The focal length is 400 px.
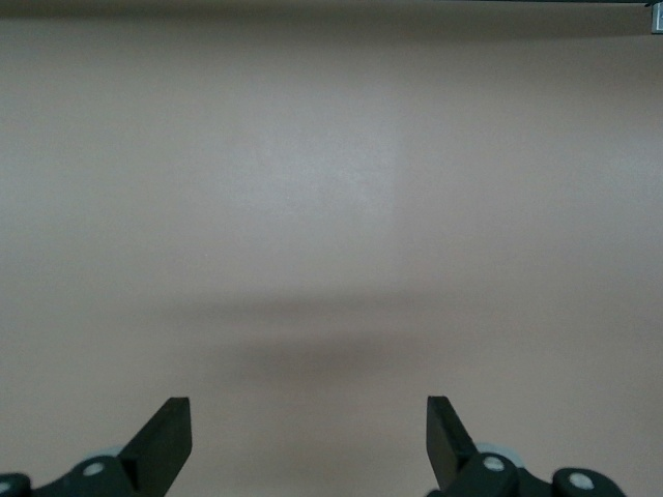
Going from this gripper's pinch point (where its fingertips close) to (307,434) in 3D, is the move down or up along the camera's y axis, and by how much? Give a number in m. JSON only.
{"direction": "down", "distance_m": 0.210}

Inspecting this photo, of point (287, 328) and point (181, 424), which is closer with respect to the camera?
point (181, 424)

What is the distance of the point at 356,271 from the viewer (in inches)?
23.10

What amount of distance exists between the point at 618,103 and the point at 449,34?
272mm

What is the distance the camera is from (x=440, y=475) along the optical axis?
0.428 ft

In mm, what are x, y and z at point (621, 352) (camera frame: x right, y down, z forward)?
(441, 154, 613)

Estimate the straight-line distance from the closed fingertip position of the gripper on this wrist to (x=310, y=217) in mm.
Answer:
430

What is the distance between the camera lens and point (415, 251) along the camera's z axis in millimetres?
589

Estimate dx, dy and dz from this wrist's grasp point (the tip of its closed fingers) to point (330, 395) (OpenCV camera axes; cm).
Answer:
(0.5, 14.9, 43.3)

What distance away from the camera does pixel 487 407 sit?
0.609m

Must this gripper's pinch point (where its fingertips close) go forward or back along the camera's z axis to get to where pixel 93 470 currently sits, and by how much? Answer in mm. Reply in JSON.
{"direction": "back", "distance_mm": 62}

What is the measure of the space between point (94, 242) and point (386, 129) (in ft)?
1.467

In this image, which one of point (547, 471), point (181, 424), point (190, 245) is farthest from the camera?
point (547, 471)

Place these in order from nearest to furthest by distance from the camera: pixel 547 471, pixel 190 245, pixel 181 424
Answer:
pixel 181 424 < pixel 190 245 < pixel 547 471

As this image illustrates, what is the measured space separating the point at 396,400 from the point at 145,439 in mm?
532

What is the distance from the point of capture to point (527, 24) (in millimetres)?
573

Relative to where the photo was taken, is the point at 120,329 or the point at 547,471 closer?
the point at 120,329

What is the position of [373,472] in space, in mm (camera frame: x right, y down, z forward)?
(59, 335, 608)

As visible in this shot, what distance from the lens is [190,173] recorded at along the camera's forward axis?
0.567m

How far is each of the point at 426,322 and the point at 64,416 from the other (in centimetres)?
54.8

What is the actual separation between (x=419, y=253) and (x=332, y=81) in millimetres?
276

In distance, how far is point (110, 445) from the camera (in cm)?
58.7

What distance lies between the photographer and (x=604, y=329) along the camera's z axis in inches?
24.00

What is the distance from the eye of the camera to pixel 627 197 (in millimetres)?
598

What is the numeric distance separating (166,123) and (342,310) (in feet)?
1.195

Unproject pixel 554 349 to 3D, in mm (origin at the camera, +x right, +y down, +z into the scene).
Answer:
(336, 147, 608)

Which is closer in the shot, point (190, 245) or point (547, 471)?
point (190, 245)
